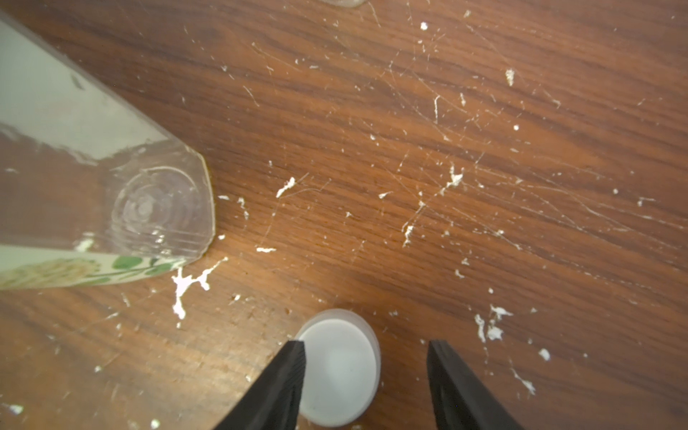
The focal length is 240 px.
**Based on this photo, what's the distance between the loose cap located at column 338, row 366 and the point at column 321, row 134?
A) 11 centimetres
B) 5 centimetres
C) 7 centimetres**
A

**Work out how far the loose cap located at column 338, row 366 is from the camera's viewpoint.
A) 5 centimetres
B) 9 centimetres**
B

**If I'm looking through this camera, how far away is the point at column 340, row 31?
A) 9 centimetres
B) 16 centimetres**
B

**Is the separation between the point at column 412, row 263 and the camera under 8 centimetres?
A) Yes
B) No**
B

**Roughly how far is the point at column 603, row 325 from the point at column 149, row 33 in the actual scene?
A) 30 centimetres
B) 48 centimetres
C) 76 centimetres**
A

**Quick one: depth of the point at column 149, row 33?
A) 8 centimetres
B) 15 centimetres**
B

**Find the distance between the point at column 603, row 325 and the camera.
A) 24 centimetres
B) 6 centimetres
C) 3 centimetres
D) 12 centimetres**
D

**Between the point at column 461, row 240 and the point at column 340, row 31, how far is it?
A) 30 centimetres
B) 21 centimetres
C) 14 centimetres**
C

